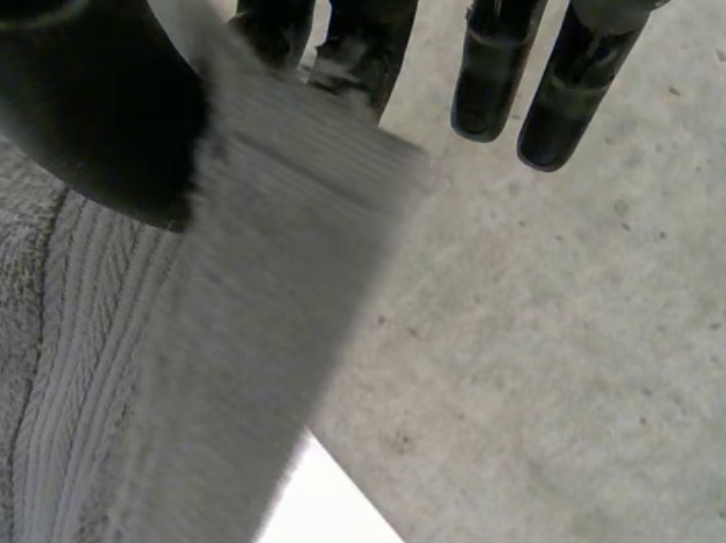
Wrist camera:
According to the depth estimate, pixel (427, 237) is 0.73 m from the camera.
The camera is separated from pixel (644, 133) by 0.67 m.
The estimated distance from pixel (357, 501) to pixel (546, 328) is 0.27 m.
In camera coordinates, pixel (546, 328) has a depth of 0.67 m.
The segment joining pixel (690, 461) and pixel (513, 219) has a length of 0.28 m.
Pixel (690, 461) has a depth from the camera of 0.61 m.
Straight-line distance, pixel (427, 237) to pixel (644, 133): 0.23 m.
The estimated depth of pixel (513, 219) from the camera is 0.70 m.
